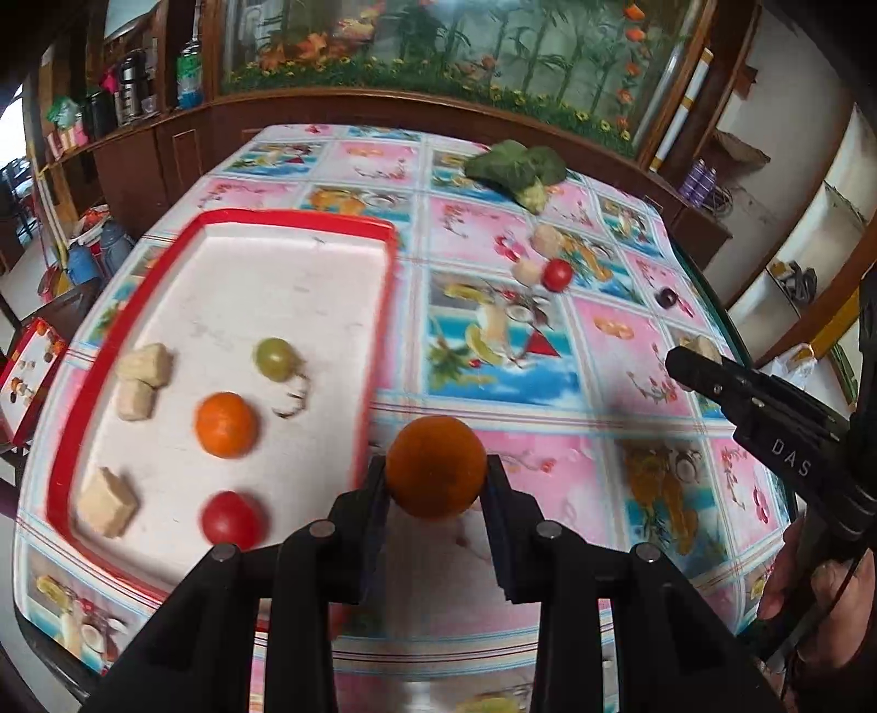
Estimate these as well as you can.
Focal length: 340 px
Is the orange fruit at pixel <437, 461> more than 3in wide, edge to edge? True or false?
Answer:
False.
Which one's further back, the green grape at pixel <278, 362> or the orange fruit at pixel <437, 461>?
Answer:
green grape
